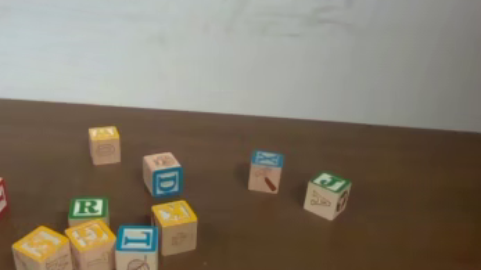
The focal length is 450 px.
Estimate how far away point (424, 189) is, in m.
0.472
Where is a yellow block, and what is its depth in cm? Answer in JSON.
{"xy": [175, 212], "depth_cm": 36.9}
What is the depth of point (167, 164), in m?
0.440
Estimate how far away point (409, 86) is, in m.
0.583
